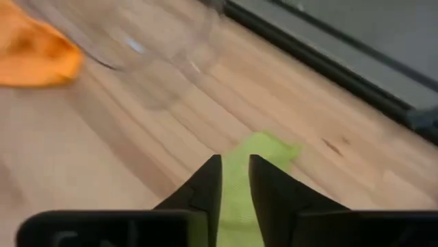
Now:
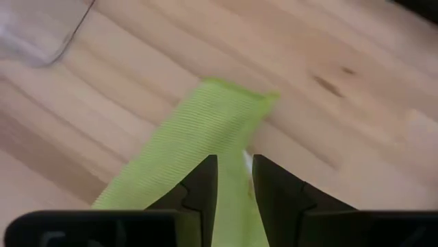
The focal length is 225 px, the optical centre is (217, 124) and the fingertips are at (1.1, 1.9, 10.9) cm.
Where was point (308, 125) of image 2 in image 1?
[320, 170]
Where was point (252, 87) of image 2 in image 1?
[285, 140]
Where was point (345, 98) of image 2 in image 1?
[344, 157]
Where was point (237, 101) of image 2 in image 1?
[274, 146]
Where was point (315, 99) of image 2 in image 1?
[325, 154]
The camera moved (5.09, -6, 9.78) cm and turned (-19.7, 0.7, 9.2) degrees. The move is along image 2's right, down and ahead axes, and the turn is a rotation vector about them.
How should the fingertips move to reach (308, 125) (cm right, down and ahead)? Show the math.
Same point in image 1: (320, 170)
Lens distortion: small
With the camera's turn undone = (320, 170) rotated by (19.7, -0.7, -9.2) degrees = (317, 75)
Shift in y = 75 − 125 = -50 px
Pixels from centre = 75 − 124 = -49 px
Depth = (focal length × move down − pixels from centre × move ahead) ÷ shift = (225 × (-6) − (-49) × 9.78) ÷ (-50) = (-1350 − (-479.22)) ÷ (-50) = -870.78 ÷ (-50) = 17.4 cm
Right of the camera = (x − centre x) × depth ÷ focal length = (308 − 217) × 17.4 ÷ 225 = 7.0 cm
Down from the camera = (y − centre y) × depth ÷ focal length = (125 − 124) × 17.4 ÷ 225 = 0.1 cm
From the fingertips = (right, down, depth) − fingertips = (7.0, 0.1, 17.4) − (1.1, 1.9, 10.9) = (5.9, -1.8, 6.5) cm
Would closing now pinch that exact spot? no
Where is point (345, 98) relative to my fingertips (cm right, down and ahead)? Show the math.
Same point in image 1: (344, 157)
Lens distortion: small
With the camera's turn undone = (344, 157) rotated by (19.7, -0.7, -9.2) degrees = (341, 58)
Shift in y = 58 − 98 = -40 px
Pixels from centre = 58 − 124 = -66 px
Depth = (focal length × move down − pixels from centre × move ahead) ÷ shift = (225 × (-6) − (-66) × 9.78) ÷ (-40) = (-1350 − (-645.48)) ÷ (-40) = -704.52 ÷ (-40) = 17.6 cm
Right of the camera = (x − centre x) × depth ÷ focal length = (345 − 217) × 17.6 ÷ 225 = 10.0 cm
Down from the camera = (y − centre y) × depth ÷ focal length = (98 − 124) × 17.6 ÷ 225 = -2.0 cm
From the fingertips = (right, down, depth) − fingertips = (10.0, -2.0, 17.6) − (1.1, 1.9, 10.9) = (8.9, -3.9, 6.7) cm
Would closing now pinch that exact spot? no
